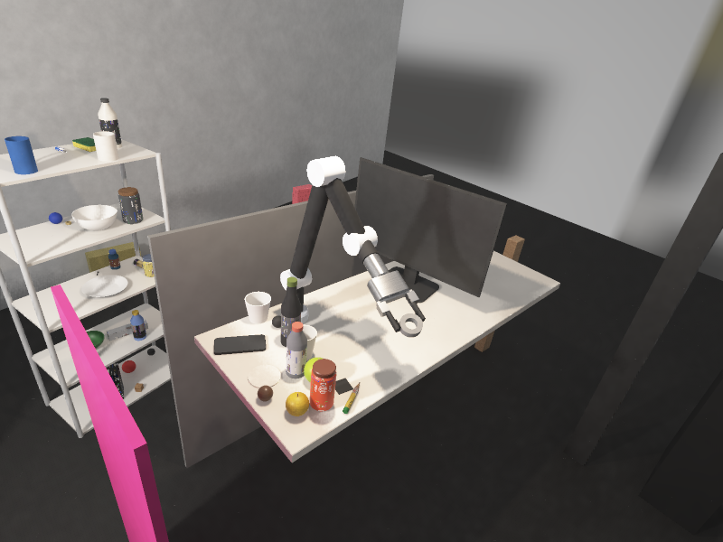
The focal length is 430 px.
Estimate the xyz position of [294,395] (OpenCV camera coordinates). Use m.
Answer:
(-0.172, 0.318, 1.113)

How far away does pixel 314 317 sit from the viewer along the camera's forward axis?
4.893ft

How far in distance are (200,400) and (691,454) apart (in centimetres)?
209.9

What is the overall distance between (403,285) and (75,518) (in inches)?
65.96

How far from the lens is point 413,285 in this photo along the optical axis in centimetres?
171.6

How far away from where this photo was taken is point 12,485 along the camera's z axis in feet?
5.961

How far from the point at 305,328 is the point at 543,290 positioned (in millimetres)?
1060

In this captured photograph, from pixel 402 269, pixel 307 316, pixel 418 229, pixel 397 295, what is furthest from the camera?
pixel 402 269

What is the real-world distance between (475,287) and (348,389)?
0.617 metres

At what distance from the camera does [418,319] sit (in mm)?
1098

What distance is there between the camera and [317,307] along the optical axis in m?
1.542

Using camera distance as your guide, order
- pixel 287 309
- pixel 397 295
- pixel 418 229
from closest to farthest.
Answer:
pixel 397 295 < pixel 287 309 < pixel 418 229

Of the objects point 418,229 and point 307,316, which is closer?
point 307,316

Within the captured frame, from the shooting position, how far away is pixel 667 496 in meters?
1.977

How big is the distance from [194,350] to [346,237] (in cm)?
87.1

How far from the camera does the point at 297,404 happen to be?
1096mm

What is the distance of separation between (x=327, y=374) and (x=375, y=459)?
48.24 inches

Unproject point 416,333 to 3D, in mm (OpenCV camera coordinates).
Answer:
(135, 155, 1075)

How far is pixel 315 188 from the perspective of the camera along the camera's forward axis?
1151 mm

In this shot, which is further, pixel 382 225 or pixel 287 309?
pixel 382 225

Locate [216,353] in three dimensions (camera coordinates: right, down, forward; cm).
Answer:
(-42.8, 24.4, 128.1)

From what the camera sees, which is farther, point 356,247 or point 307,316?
point 307,316

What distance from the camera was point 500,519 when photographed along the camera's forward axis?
6.265 feet
